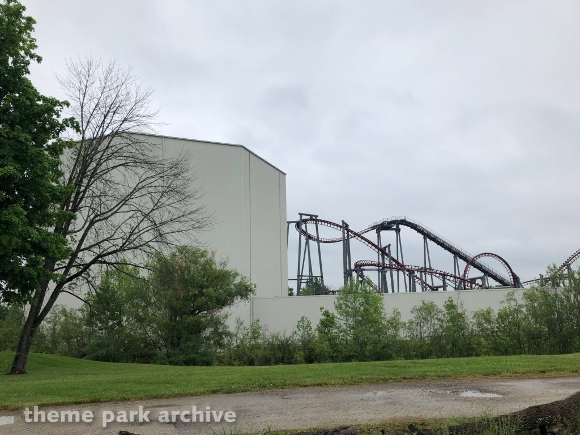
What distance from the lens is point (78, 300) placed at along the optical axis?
36219mm

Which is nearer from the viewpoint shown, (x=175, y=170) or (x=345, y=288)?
(x=175, y=170)

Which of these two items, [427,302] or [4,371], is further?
[427,302]

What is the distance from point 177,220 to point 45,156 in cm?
577

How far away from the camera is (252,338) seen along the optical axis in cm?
2809

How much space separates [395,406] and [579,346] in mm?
18853

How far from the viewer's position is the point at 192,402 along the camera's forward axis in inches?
392

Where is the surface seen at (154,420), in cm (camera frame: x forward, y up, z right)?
(829, -370, -246)

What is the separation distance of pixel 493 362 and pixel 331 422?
426 inches

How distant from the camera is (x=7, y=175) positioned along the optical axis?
1224 centimetres

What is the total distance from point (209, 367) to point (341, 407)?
11.4 m

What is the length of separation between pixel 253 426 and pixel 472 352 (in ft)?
64.1

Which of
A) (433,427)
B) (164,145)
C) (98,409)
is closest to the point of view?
(433,427)

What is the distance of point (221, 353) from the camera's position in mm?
26312

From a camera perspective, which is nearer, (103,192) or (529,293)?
(103,192)

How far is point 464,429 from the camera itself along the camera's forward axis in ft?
20.7

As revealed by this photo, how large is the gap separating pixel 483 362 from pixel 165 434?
12754mm

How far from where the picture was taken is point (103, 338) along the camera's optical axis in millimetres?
25828

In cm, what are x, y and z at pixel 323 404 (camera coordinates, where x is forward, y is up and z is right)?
(930, -381, 68)

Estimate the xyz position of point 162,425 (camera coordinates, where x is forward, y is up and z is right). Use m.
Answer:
(7.84, -3.58, -2.19)

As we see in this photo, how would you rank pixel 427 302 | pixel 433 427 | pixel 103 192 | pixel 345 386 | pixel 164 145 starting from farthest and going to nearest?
pixel 164 145 → pixel 427 302 → pixel 103 192 → pixel 345 386 → pixel 433 427

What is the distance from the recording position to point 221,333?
25.4 meters

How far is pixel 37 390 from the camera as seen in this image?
38.7ft
